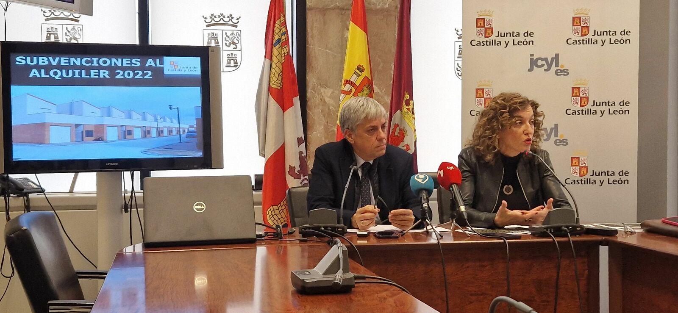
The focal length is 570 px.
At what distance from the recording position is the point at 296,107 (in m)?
3.79

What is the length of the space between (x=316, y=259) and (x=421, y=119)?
2951 millimetres

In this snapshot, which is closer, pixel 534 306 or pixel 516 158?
pixel 534 306

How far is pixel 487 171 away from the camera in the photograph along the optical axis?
280 cm

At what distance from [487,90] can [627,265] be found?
5.69 feet

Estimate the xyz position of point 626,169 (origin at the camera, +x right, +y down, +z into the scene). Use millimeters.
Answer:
(1829, 83, 3631)

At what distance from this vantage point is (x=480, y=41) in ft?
11.9

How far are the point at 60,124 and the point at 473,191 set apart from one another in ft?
6.19

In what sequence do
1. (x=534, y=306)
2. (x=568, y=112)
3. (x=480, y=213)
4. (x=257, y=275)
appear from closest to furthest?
1. (x=257, y=275)
2. (x=534, y=306)
3. (x=480, y=213)
4. (x=568, y=112)

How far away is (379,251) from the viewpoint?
1960 millimetres

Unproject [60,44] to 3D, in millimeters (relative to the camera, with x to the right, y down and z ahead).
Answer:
(-1171, -470, 2402)

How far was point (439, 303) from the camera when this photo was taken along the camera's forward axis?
2.05m

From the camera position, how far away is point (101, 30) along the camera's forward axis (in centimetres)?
395

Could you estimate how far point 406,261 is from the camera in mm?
2006

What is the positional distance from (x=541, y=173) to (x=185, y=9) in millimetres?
2678

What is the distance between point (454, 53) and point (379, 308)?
3.64m

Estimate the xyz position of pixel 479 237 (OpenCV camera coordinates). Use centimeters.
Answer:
(53, 30, 214)

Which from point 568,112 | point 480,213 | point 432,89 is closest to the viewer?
point 480,213

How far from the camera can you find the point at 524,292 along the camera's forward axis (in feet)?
6.95

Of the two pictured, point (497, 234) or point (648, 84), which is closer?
point (497, 234)

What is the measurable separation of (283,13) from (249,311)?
2.98 metres

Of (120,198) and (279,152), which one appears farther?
(279,152)

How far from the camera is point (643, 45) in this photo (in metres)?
3.96
